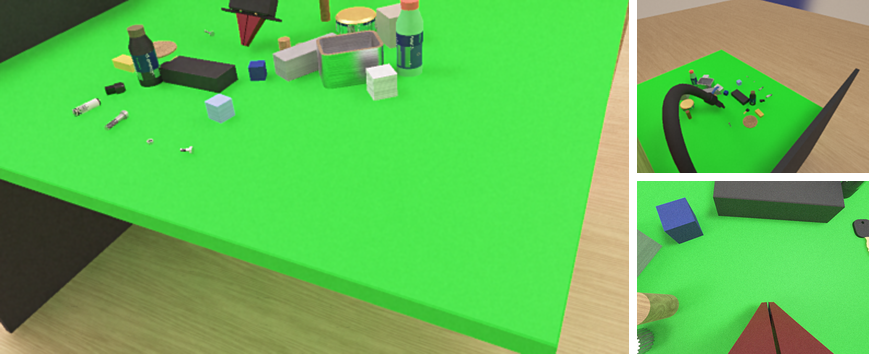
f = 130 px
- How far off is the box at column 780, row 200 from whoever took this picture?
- Its depth is about 13.0 cm.
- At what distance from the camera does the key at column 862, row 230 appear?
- Roughly 16.3 cm from the viewpoint.
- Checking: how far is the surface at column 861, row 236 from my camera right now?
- It's about 16.1 cm away.
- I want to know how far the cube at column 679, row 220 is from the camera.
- Somewhere near 12.0 cm.
